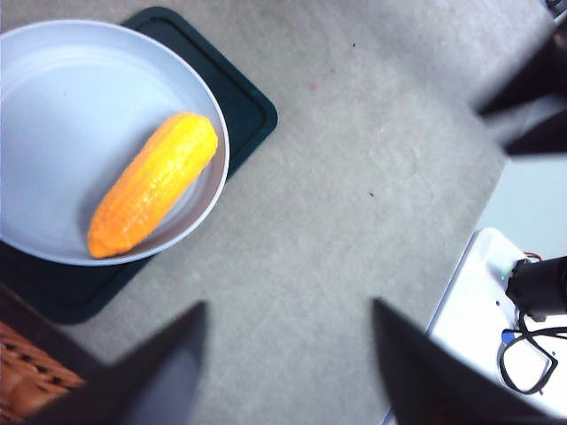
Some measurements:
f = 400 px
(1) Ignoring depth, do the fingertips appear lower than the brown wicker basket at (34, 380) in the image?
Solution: no
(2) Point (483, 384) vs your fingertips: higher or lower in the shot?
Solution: lower
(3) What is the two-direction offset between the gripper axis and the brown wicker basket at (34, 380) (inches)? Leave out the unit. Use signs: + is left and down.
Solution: (+5.8, +3.9)
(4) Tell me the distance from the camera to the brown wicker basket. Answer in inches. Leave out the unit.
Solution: 9.1
